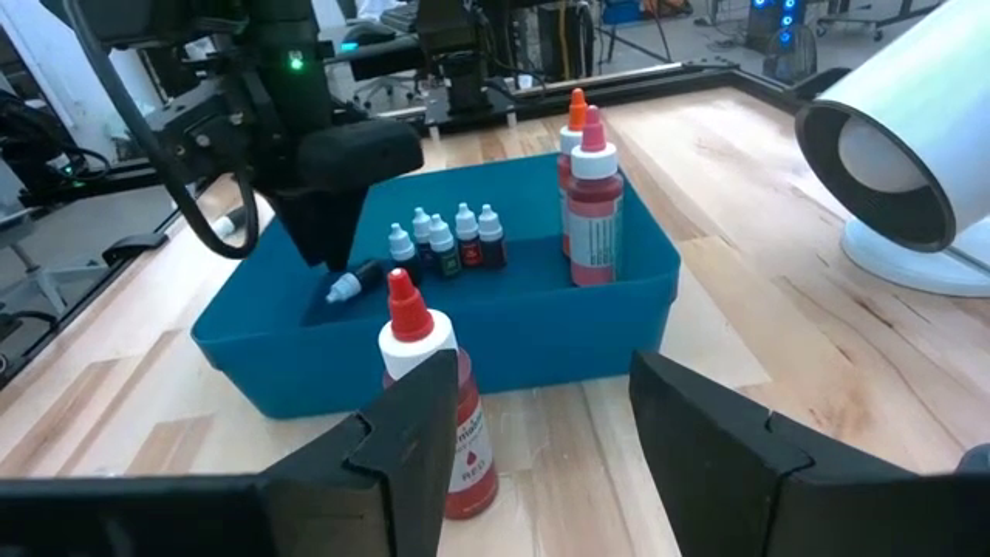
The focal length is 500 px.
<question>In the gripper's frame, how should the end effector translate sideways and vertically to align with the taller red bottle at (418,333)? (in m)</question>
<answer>left 0.038 / down 0.023</answer>
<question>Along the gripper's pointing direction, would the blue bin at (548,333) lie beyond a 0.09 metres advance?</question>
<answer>Yep</answer>
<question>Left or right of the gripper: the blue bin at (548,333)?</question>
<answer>right</answer>
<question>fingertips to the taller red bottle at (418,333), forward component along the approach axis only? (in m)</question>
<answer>0.062</answer>
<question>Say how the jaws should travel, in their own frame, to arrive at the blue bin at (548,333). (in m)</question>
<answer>right 0.015 / down 0.058 / forward 0.132</answer>
